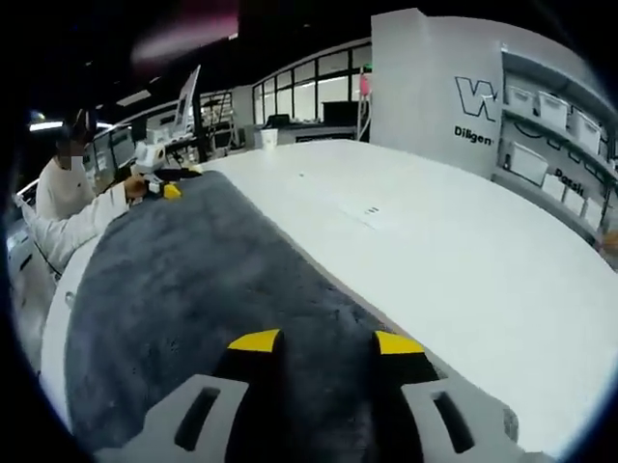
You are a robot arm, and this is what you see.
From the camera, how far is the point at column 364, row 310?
approximately 5.2in
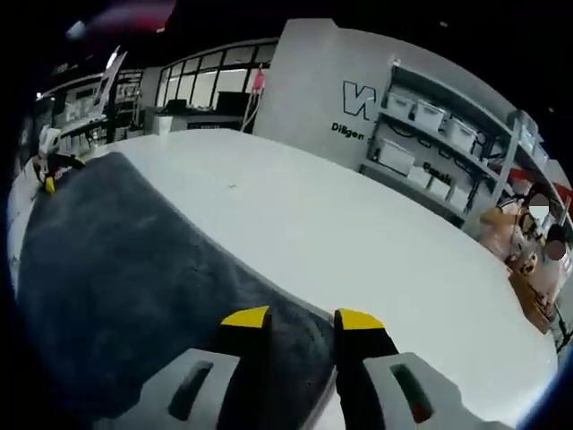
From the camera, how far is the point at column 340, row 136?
approximately 89.2in
